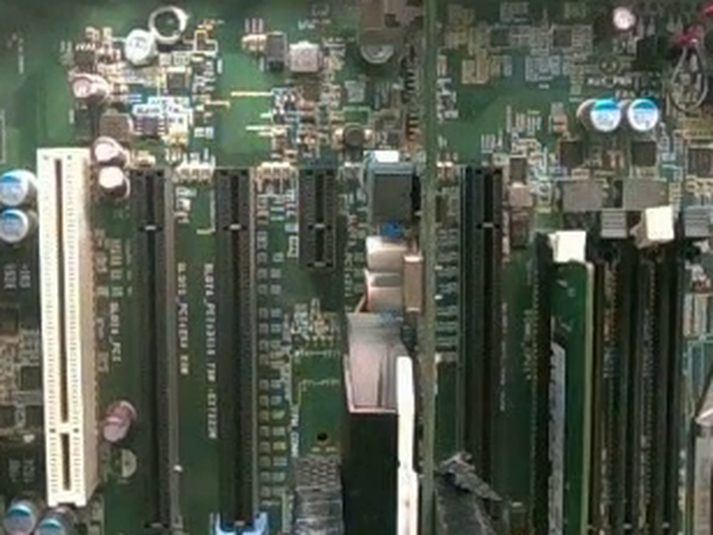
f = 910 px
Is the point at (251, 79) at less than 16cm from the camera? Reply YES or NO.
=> NO.
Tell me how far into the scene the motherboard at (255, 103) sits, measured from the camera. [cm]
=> The motherboard at (255, 103) sits about 23cm away.
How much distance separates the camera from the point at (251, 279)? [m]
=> It's about 0.23m away.
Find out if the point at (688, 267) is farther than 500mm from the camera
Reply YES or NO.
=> NO.
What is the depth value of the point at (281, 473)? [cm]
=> Its depth is about 24cm.
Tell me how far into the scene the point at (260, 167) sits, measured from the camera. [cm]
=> 23cm, roughly.
